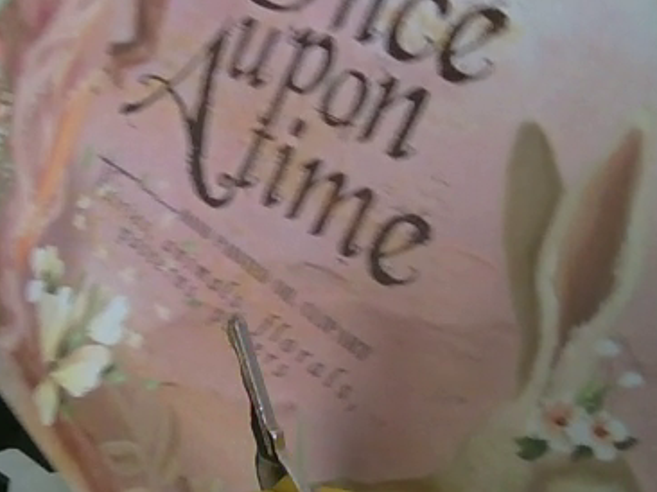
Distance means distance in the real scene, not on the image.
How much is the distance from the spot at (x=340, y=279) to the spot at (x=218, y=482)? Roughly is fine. Estimated: 40 mm.
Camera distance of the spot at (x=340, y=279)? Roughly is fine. It's 98 mm away.
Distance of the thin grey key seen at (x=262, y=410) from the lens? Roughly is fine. Roughly 99 mm.
